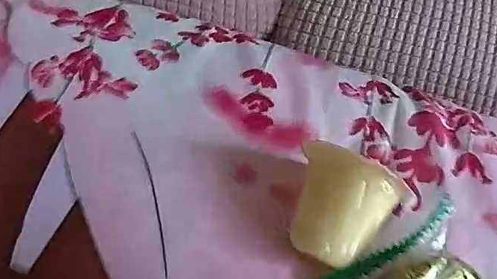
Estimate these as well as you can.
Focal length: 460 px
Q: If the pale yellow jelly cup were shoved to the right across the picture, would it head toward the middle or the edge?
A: the edge
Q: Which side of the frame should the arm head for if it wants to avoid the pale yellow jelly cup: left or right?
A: left
